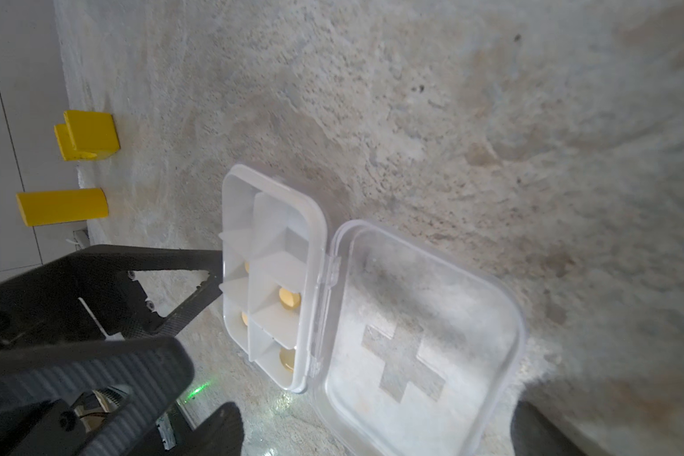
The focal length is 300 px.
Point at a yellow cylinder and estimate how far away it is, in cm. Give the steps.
Position in the image: (63, 206)
Edge pixels: (61, 190), (63, 222)
Span in the image = √((63 − 61)² + (222 − 190)²) = 32 px
True span ≈ 3.1 cm
Distance = focal length × true span / span in the image = 300 × 3.1 / 32 = 29.1 cm
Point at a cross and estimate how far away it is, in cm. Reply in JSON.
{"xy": [404, 364], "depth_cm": 12.2}
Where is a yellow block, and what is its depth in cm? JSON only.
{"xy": [88, 136], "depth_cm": 25.2}
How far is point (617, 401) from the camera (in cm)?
8.1
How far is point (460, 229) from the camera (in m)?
0.10
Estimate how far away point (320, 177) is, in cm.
12.9
